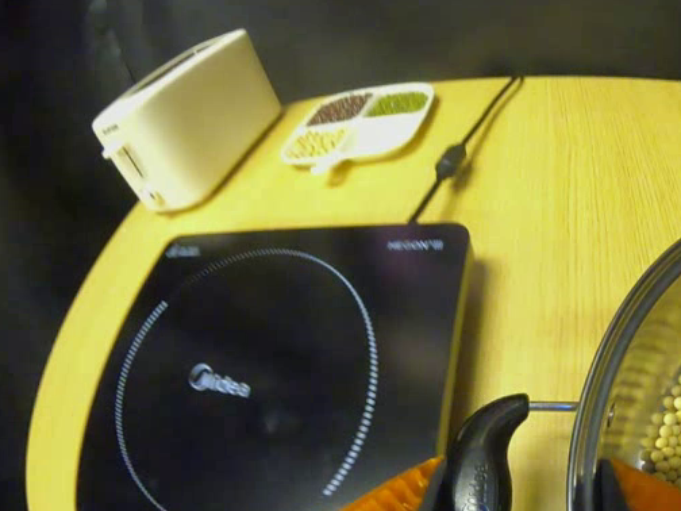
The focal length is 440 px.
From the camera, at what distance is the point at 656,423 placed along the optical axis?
14.1cm

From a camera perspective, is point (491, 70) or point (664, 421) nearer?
point (664, 421)

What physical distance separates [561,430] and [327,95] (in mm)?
563

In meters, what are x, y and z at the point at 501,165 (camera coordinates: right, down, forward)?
(0.137, -0.092, 0.354)

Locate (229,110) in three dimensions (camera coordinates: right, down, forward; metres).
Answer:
(-0.156, -0.199, 0.508)

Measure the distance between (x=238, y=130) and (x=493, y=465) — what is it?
1.698ft

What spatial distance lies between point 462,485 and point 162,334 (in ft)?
0.802

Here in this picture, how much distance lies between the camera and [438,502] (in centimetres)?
11.2

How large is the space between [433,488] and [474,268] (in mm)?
201

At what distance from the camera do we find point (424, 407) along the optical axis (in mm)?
184

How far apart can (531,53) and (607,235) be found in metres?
0.309

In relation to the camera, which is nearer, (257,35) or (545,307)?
(545,307)

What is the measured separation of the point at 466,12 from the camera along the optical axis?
0.417 meters

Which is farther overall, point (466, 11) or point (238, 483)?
point (466, 11)

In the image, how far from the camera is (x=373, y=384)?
0.202m

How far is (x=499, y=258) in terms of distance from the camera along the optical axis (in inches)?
11.29

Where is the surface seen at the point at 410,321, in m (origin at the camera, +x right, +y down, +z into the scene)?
(0.036, 0.039, 0.221)

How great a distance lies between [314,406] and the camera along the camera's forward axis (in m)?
0.206

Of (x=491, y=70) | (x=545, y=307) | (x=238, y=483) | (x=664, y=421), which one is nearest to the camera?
(x=664, y=421)

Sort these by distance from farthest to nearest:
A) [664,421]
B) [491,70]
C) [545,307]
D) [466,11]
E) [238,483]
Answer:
[491,70] > [466,11] > [545,307] > [238,483] > [664,421]

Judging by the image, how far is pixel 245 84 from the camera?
0.523 meters

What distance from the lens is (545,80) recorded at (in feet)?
1.429

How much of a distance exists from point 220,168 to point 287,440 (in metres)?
0.400
